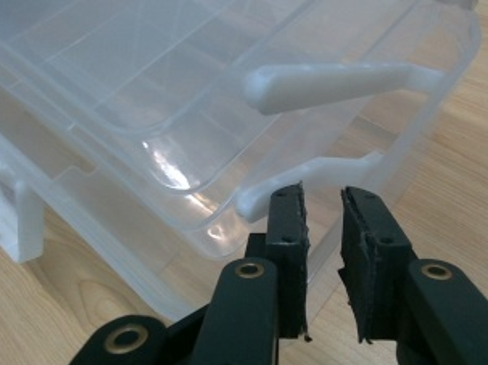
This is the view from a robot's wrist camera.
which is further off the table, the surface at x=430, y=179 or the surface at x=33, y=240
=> The surface at x=33, y=240
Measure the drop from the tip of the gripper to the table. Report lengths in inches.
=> 4.0 in
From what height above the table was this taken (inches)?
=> 7.9 in
